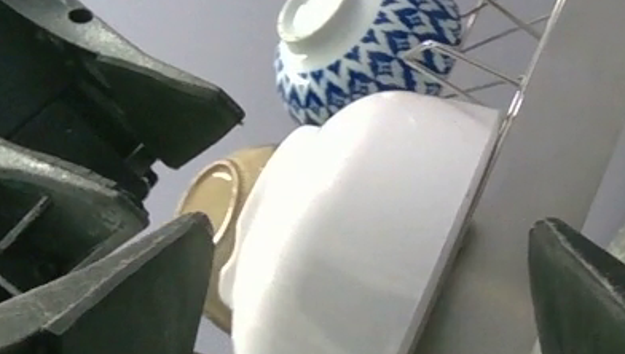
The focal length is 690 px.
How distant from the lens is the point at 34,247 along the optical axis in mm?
246

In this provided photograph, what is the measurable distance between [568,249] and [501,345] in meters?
0.063

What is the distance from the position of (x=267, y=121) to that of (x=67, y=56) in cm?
48.5

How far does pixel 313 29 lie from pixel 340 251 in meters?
0.212

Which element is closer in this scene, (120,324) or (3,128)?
(120,324)

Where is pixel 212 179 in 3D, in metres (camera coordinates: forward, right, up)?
(0.372, -0.051, -0.001)

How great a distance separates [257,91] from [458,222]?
0.580 metres

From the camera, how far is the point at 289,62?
37.4 cm

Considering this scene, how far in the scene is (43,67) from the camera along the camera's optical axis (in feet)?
0.865

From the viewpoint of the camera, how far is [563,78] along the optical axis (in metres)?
0.172

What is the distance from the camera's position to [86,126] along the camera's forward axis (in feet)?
0.887

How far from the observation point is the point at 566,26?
172 mm

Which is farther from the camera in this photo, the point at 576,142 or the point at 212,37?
the point at 212,37

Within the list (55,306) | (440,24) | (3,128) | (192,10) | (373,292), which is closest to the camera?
(55,306)

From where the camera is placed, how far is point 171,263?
0.421ft

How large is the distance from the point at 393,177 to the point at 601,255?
2.72 inches

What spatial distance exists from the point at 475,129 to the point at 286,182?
2.02 inches

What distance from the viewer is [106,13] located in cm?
72.3

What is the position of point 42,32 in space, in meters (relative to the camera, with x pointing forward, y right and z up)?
(0.256, -0.095, 0.052)

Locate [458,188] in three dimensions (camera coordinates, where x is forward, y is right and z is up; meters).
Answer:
(0.169, 0.036, -0.003)

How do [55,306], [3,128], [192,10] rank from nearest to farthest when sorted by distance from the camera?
[55,306] < [3,128] < [192,10]

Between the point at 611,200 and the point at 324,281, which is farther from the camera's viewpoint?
the point at 611,200

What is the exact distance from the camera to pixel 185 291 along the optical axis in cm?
13.7
